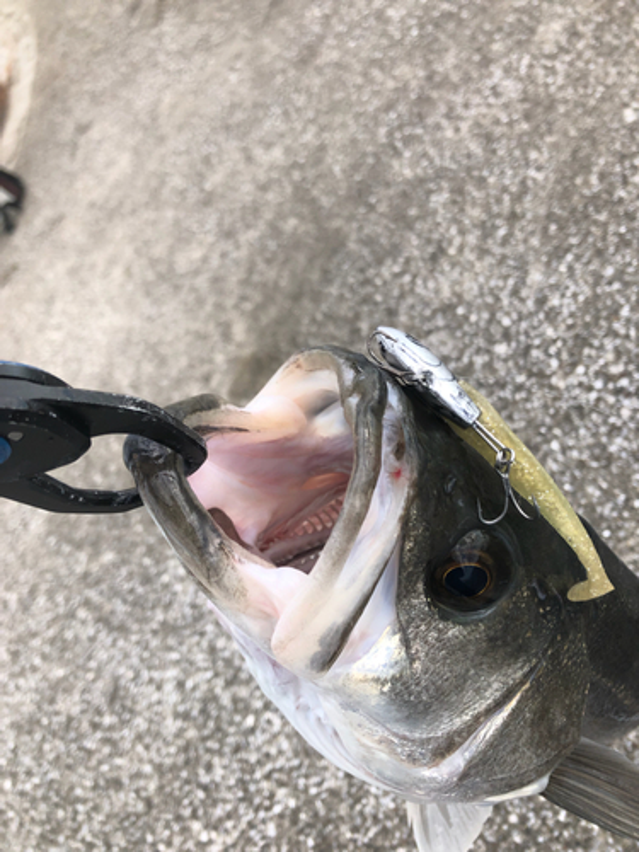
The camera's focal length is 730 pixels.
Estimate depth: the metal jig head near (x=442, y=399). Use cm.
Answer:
18.8 cm.
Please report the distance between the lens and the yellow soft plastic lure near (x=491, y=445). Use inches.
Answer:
7.5 in.
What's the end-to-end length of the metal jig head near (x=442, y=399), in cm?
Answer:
6.4 cm.
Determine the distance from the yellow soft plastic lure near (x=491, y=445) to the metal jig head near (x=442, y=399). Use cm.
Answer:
1.8 cm.
